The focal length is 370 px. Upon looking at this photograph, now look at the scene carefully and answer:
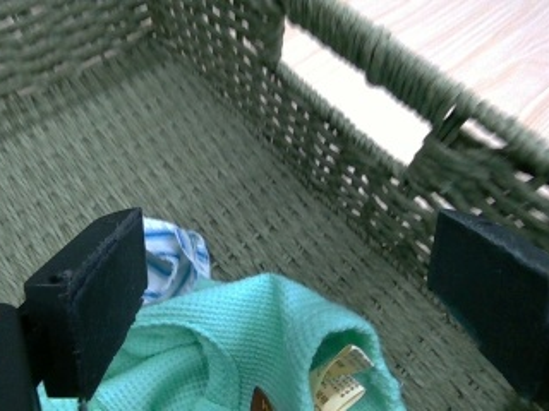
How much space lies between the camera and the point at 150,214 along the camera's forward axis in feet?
0.719

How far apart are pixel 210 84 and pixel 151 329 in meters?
0.177

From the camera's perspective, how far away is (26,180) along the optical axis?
0.226 meters

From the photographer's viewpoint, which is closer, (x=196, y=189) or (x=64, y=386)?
(x=64, y=386)

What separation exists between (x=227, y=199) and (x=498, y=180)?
0.473ft

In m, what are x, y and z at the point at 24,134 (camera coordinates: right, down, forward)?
(-0.169, -0.048, 0.243)

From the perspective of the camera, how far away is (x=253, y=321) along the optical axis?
0.524 ft

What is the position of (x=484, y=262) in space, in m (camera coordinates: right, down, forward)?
(0.044, 0.012, 0.081)

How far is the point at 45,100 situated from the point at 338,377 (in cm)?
26.2

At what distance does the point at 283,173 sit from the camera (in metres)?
0.236

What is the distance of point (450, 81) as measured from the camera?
0.118 meters

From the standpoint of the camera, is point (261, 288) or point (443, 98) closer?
point (443, 98)

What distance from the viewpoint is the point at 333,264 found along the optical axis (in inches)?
8.25

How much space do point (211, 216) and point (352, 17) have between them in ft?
0.431

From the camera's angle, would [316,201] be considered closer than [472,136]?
No

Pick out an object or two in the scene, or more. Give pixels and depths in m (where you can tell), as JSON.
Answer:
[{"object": "basket wall", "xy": [407, 161]}, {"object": "paper tag", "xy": [338, 386], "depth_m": 0.148}, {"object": "mint cloth", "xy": [235, 348], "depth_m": 0.161}, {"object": "striped cloth", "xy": [172, 257], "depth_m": 0.166}]

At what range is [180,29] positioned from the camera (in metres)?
0.253

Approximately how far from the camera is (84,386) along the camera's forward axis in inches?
2.63
